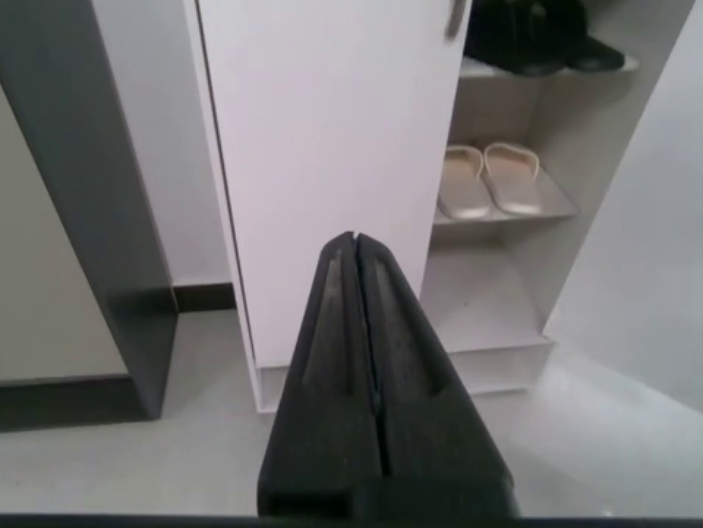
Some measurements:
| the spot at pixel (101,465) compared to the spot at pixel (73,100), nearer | the spot at pixel (73,100) |
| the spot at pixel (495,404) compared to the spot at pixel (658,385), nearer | the spot at pixel (658,385) |
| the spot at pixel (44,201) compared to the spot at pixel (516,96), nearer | the spot at pixel (44,201) |
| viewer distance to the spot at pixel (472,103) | 805 millimetres |
